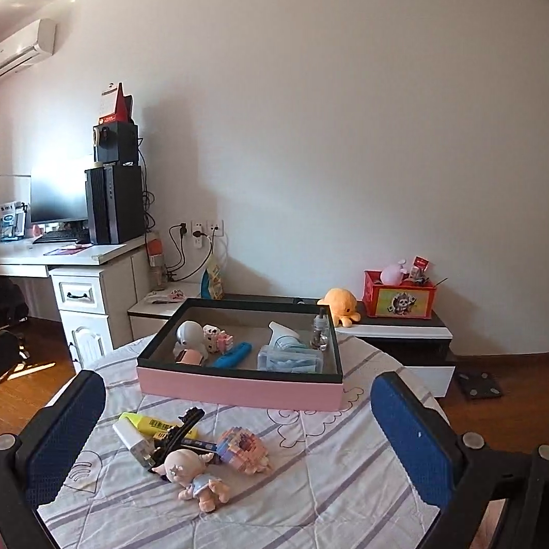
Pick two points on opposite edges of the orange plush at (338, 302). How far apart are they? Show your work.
Actual size ~ 17.5 cm
Edge pixels: (329, 290), (353, 322)
Apparent size = sqrt((353 - 329)**2 + (322 - 290)**2) = 40 px
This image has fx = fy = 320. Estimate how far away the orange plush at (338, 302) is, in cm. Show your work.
Depth = focal length * actual size / apparent size = 320 * 17.5 / 40 = 140.0 cm
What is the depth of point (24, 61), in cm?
146.6
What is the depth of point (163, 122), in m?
1.52
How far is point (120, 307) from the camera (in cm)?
138.8
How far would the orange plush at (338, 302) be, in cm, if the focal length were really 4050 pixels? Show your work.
Depth = focal length * actual size / apparent size = 4050 * 17.5 / 40 = 1771.9 cm
